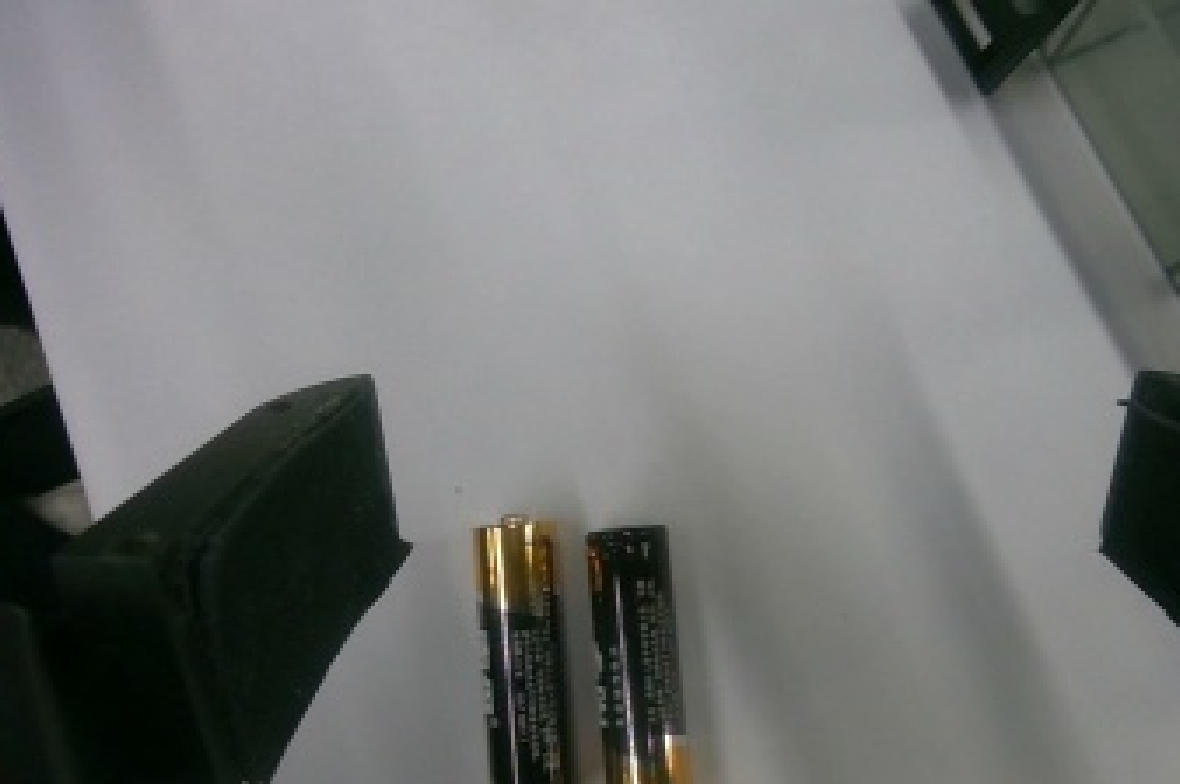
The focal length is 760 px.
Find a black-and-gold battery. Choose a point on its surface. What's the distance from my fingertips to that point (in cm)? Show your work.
Where the fingertips would meet: pixel (752, 464), depth ≈ 11.2 cm
Black-and-gold battery: pixel (530, 761), depth ≈ 12.3 cm
Forward = object depth - fingertip depth = 12.3 - 11.2 = 1.1 cm
Right of the fingertips ≈ -3.5 cm
Down from the fingertips ≈ 4.9 cm
Distance = sqrt(forward^2 + right^2 + down^2) = sqrt(1.1^2 + (-3.5)^2 + 4.9^2) = 6.1 cm
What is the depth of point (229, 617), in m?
0.06
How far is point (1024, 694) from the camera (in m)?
0.13
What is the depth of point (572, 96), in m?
0.15
